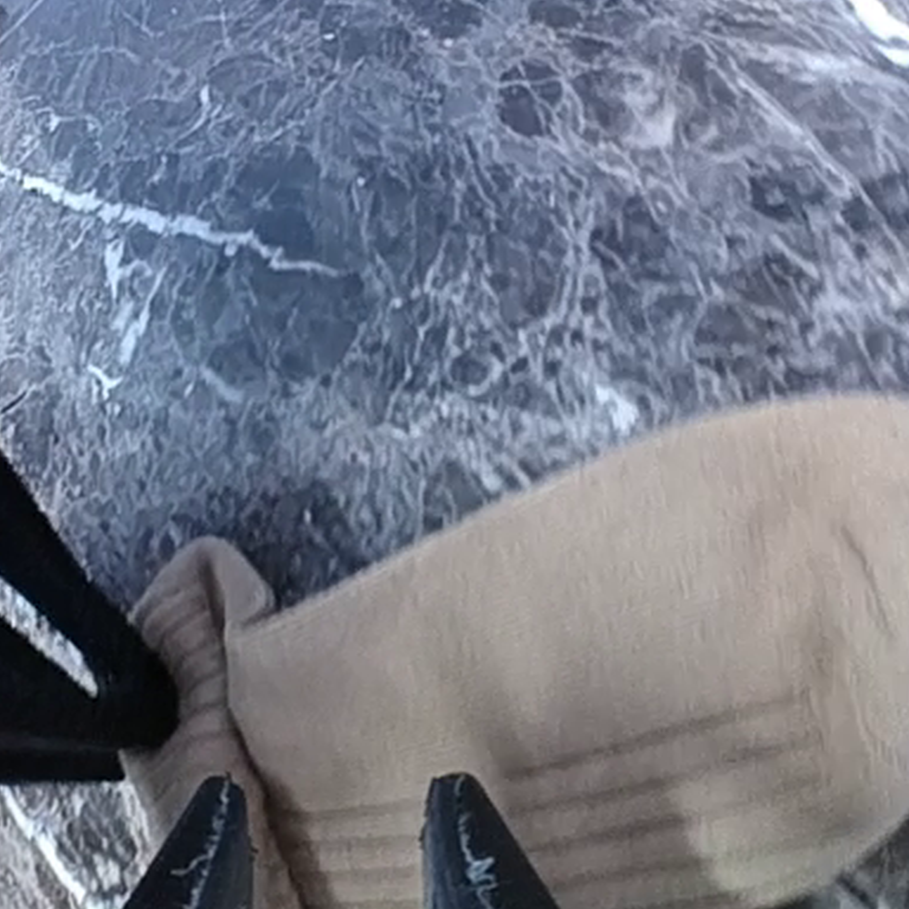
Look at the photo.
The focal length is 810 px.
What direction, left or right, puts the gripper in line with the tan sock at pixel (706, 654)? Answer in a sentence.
To grasp the tan sock at pixel (706, 654), the jaws have to slide right.
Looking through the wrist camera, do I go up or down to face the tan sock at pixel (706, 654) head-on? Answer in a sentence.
To line up on the tan sock at pixel (706, 654), the camera view shows the gripper should go up.
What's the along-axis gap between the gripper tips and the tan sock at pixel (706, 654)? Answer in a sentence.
The remaining forward travel before the fingers are even with the tan sock at pixel (706, 654) is 0.6 inches.
